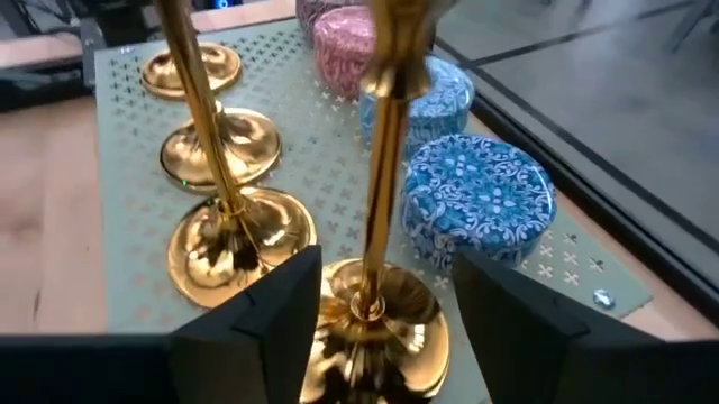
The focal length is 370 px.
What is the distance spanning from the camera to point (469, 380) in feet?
0.44

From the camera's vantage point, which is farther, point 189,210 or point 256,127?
point 256,127

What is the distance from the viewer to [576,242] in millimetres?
177

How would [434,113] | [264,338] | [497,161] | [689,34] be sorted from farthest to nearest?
1. [689,34]
2. [434,113]
3. [497,161]
4. [264,338]

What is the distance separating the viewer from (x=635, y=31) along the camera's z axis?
2549 millimetres

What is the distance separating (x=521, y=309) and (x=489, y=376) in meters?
0.03

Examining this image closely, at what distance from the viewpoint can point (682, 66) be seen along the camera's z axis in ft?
7.42

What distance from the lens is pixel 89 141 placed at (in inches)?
15.92

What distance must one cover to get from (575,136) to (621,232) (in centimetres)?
170.7

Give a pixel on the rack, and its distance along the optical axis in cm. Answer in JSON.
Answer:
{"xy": [112, 79], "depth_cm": 25.0}

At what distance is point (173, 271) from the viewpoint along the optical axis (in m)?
0.15

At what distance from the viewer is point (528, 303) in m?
0.07

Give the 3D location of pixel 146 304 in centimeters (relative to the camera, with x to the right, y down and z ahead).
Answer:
(-8.7, 4.3, 14.9)

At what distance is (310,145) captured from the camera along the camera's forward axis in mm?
215

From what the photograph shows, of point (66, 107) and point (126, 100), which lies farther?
point (66, 107)

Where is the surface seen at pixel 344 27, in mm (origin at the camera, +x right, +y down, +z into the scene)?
(-8, -106, 223)

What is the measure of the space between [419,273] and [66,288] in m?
0.30

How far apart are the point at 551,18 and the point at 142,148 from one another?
3.16m
